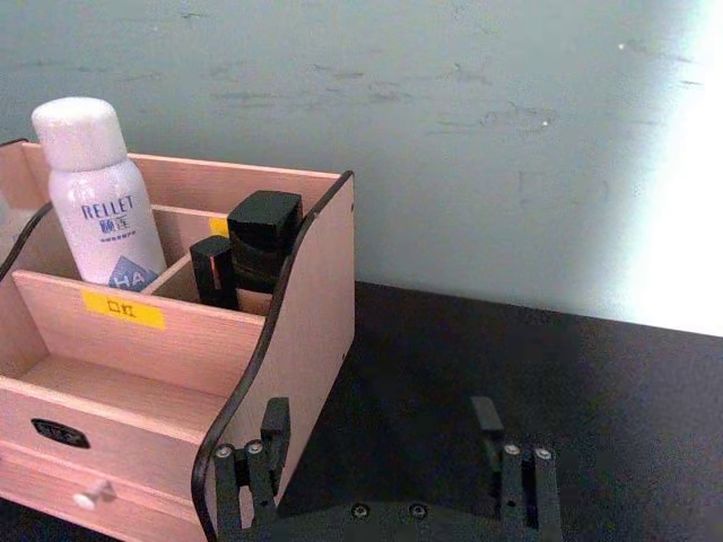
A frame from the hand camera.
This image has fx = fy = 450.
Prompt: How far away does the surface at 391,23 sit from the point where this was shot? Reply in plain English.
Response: The surface at 391,23 sits about 31.6 centimetres away.

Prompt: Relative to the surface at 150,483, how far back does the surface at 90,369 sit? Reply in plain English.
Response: 6.7 centimetres more distance.

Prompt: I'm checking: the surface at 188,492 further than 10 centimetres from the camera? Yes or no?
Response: yes

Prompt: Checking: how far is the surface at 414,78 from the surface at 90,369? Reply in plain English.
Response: Somewhere around 29.5 centimetres.

